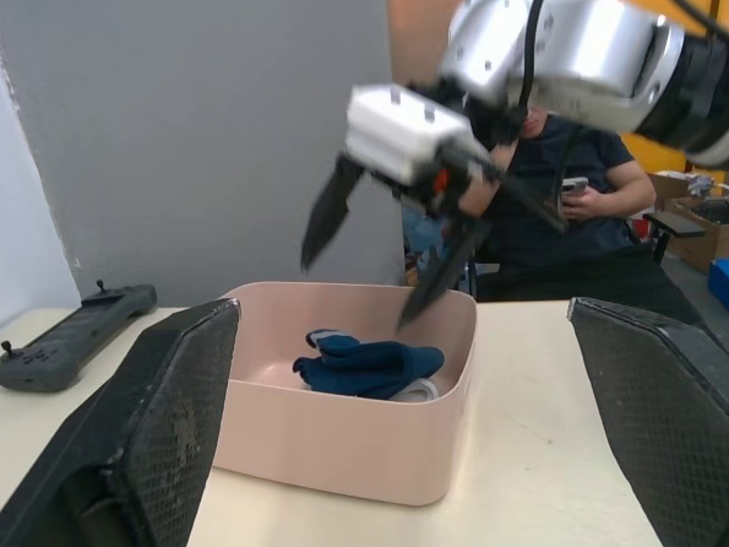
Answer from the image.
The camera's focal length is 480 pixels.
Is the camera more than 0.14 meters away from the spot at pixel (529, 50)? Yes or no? yes
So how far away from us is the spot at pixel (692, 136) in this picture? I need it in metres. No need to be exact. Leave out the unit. 0.28
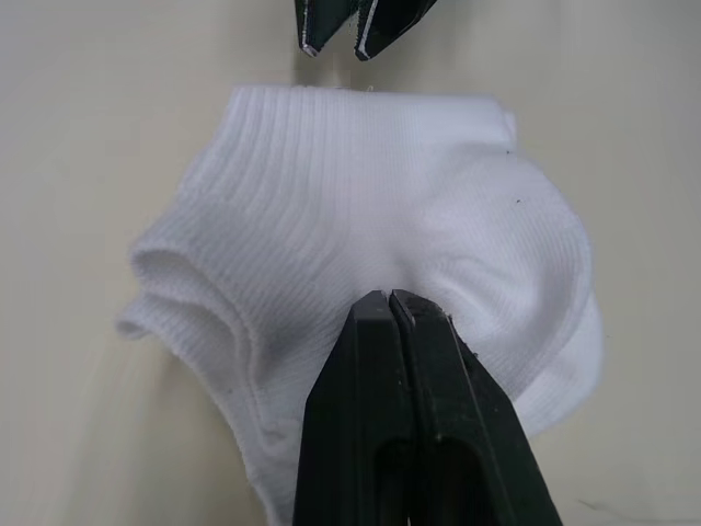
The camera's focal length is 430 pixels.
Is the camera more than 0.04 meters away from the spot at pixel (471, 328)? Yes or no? yes
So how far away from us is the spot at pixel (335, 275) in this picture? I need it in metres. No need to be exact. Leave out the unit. 0.09
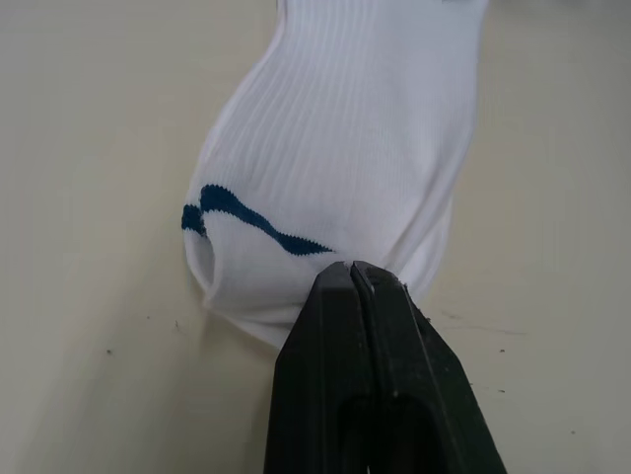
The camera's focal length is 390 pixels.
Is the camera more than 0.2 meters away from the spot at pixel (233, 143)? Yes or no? no
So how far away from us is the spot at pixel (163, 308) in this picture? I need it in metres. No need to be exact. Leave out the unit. 0.11
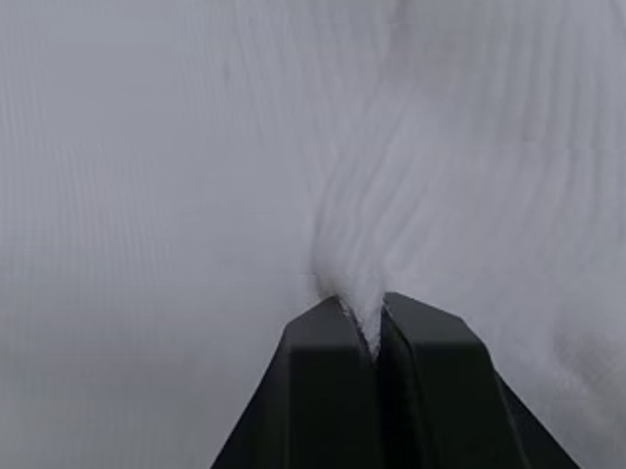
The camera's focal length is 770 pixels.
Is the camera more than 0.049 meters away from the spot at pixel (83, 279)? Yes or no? yes
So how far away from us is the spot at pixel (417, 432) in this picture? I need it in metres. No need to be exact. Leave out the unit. 0.07
